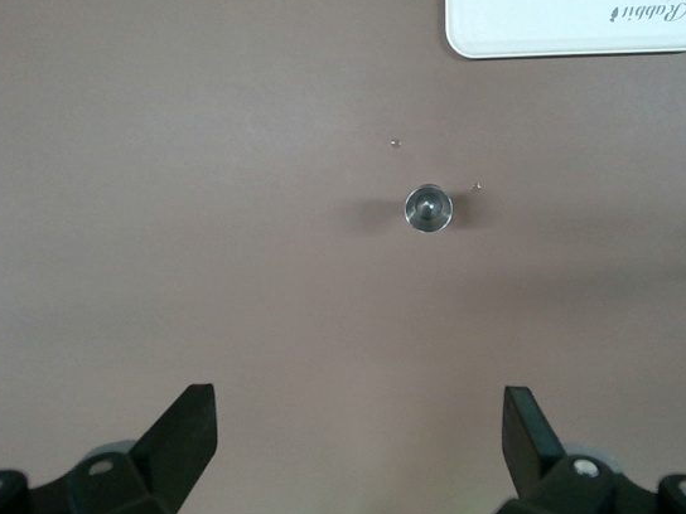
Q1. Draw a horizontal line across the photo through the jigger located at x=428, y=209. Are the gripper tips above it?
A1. no

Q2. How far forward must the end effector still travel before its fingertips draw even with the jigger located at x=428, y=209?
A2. 43.6 cm

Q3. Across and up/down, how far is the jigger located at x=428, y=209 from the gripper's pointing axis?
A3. right by 5.6 cm, up by 5.0 cm

